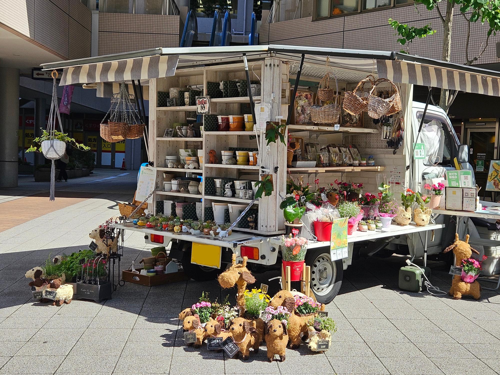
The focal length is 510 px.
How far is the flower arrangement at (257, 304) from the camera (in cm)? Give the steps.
Opposite edges: (256, 288), (256, 318)
Actual span ≈ 27.6 cm
Apparent span = 318 - 288 = 30 px
Distance from the camera = focal length · actual span / apparent span = 510 · 27.6 / 30 = 469.2 cm
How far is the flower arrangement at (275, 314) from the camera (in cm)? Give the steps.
Opposite edges: (261, 314), (290, 314)
Actual span ≈ 26.5 cm
Apparent span = 290 - 261 = 29 px
Distance from the camera = focal length · actual span / apparent span = 510 · 26.5 / 29 = 466.0 cm
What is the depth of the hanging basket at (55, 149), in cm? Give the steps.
Opposite edges: (41, 147), (65, 147)
Actual span ≈ 32.9 cm
Apparent span = 65 - 41 = 24 px
Distance from the camera = focal length · actual span / apparent span = 510 · 32.9 / 24 = 699.1 cm
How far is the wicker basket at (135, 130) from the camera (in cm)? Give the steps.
Opposite edges: (126, 132), (143, 132)
Actual span ≈ 23.3 cm
Apparent span = 143 - 126 = 17 px
Distance from the camera = focal length · actual span / apparent span = 510 · 23.3 / 17 = 699.0 cm
